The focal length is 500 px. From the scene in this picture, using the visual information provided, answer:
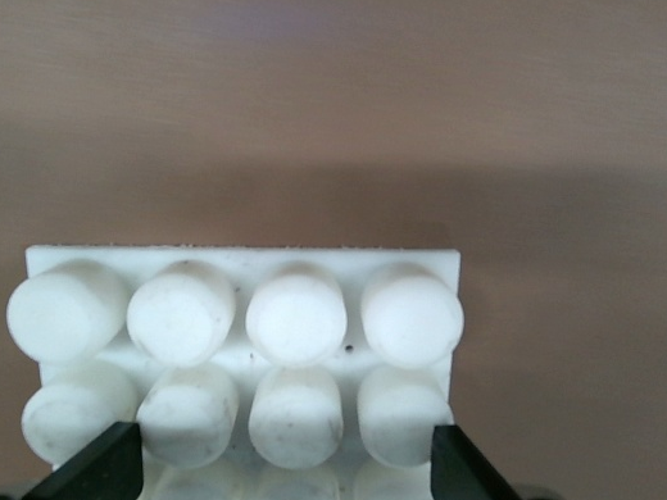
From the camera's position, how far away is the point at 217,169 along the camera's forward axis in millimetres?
145

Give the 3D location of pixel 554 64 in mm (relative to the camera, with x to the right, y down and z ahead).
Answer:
(63, -53, 141)

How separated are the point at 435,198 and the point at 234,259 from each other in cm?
6.2

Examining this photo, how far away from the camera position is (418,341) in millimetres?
128

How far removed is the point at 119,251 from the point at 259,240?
0.040 m

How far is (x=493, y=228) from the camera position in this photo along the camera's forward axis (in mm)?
151

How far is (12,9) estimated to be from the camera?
0.438ft

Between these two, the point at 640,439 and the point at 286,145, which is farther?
the point at 640,439

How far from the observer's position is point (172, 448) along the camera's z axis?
136mm

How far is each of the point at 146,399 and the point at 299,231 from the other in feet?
0.212

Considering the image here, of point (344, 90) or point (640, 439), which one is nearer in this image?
point (344, 90)

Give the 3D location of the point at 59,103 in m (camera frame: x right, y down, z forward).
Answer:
(-0.079, -0.042, 0.140)

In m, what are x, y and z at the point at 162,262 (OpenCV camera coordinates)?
(-0.048, 0.003, 0.138)

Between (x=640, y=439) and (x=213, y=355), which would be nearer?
(x=213, y=355)

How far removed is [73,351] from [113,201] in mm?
45

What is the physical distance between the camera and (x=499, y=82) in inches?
5.57

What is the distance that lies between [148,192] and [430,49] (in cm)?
9.2

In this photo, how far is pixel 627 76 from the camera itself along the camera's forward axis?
0.142 m

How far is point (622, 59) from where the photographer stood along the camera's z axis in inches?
5.54

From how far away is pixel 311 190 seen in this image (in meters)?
0.147
